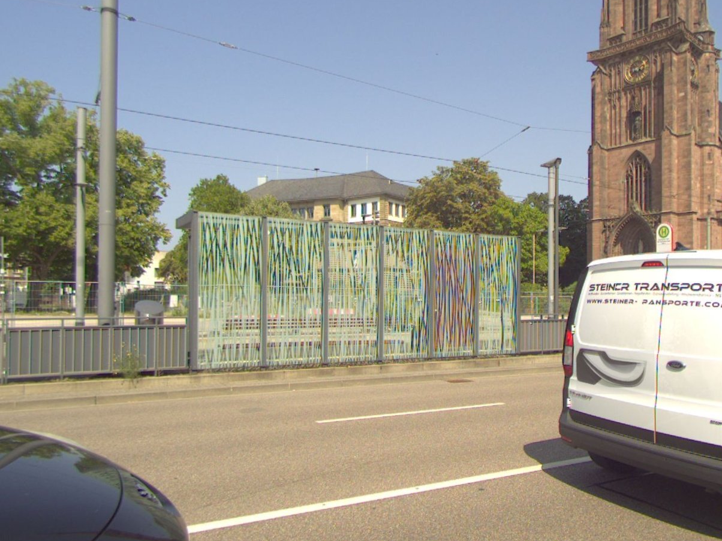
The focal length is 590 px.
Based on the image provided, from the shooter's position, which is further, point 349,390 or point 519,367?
point 519,367

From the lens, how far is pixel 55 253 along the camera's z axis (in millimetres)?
59673

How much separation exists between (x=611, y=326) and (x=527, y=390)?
555 centimetres

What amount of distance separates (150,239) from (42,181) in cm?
1067

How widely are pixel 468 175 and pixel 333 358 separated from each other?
66229 mm

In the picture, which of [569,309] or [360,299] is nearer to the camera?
[569,309]

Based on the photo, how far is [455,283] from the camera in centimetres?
1285

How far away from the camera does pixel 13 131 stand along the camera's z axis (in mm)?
52876

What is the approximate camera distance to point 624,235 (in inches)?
2914

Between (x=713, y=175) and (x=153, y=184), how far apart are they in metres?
67.7

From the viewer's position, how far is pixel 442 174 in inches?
2927

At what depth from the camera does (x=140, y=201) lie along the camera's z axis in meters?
65.7

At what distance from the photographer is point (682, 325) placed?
3652 millimetres

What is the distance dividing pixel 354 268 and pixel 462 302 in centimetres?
280

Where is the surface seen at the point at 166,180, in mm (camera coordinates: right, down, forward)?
(-20083, -9009, 63038)

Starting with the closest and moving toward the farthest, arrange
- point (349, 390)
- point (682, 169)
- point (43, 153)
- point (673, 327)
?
1. point (673, 327)
2. point (349, 390)
3. point (43, 153)
4. point (682, 169)

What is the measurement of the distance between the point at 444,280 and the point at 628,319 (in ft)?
28.6

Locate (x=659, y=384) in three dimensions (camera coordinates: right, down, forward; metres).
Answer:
(1.96, 0.72, 3.74)

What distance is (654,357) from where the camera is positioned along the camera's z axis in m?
3.81

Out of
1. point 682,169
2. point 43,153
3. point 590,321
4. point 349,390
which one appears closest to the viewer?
point 590,321

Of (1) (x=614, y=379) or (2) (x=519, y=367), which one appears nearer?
(1) (x=614, y=379)

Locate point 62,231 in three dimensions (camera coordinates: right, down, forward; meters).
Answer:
(-25.84, -3.22, 53.13)

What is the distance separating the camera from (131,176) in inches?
2597
